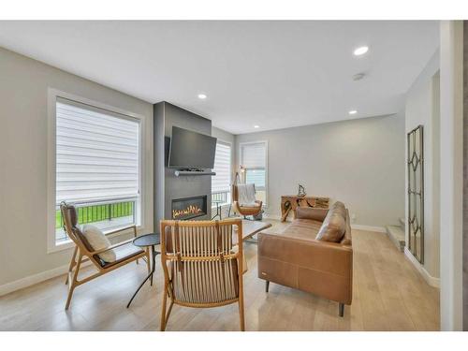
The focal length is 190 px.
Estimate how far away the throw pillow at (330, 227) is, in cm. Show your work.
Edge pixels: (330, 211), (330, 242)
Physical size ~ 27.7 cm
Size in pixels = 242 - 211 = 31 px
Distance from the camera = focal length * physical size / size in pixels = 190 * 27.7 / 31 = 169.8 cm
